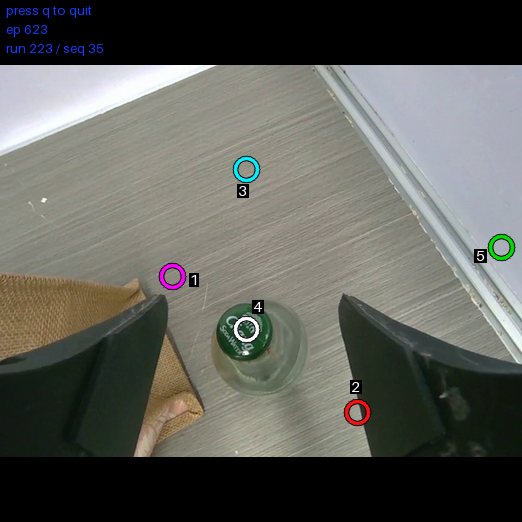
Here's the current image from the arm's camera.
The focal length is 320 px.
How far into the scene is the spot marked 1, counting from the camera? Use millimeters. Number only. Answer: 345
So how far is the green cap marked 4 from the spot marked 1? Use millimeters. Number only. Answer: 217
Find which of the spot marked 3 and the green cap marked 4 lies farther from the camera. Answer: spot marked 3
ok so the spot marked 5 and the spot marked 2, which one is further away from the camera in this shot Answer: spot marked 5
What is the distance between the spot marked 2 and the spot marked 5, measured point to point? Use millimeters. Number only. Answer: 219
